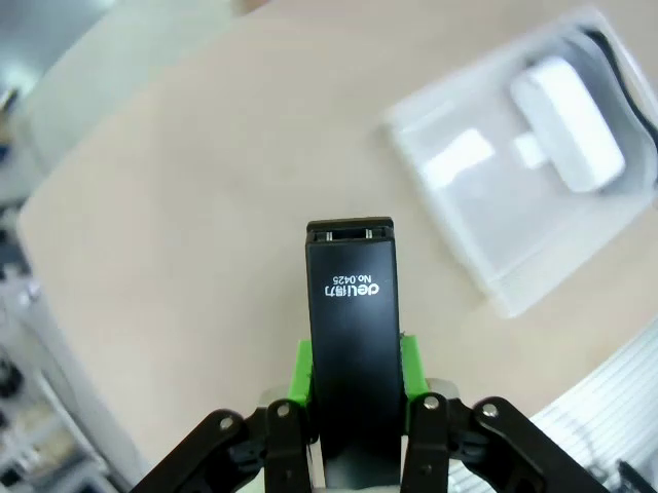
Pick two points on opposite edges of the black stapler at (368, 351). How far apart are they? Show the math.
True size: about 2.9 cm
Edge pixels: (313, 355), (400, 350)
Size in pixels = sqrt((400 - 313)^2 + (355 - 350)^2) = 87 px
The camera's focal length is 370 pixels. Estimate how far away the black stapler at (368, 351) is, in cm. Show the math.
Distance from the camera = focal length * true size / size in pixels = 370 * 2.9 / 87 = 12.3 cm
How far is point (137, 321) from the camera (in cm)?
40.1
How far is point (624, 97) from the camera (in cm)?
25.5
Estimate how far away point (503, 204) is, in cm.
36.9
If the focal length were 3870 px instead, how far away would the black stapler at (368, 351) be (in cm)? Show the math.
Distance from the camera = focal length * true size / size in pixels = 3870 * 2.9 / 87 = 129.0 cm
